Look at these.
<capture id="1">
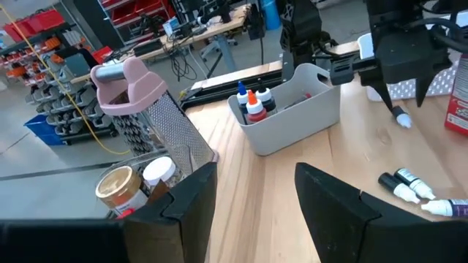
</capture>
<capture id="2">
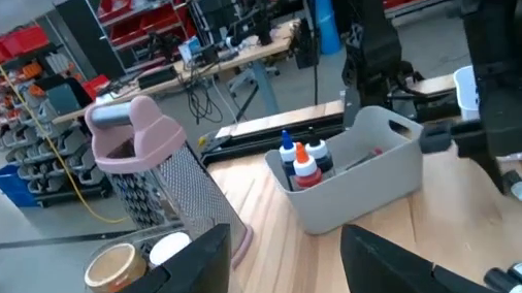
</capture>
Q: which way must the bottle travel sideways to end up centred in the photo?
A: Left.
